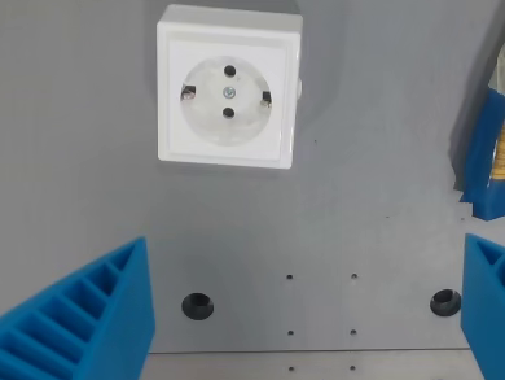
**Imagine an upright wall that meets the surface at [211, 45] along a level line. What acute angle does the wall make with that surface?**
approximately 77°

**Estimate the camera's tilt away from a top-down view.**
approximately 22°

